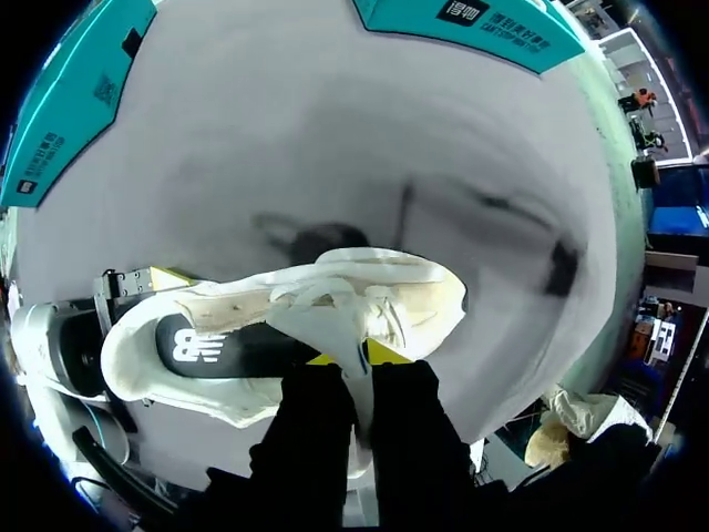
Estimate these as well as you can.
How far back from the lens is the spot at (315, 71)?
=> Close to 18.7 centimetres.
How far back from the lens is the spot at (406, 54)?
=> Close to 20.2 centimetres.
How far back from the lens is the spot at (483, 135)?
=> Close to 22.6 centimetres.
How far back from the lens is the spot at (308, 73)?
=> Close to 18.6 centimetres.
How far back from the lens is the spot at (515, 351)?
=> Close to 25.5 centimetres.
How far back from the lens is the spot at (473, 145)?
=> Close to 22.3 centimetres.
